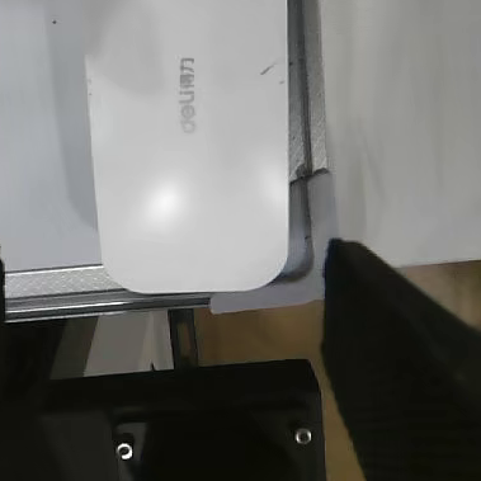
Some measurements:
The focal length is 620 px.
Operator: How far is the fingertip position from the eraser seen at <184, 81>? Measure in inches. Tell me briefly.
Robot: 3.6 in away.
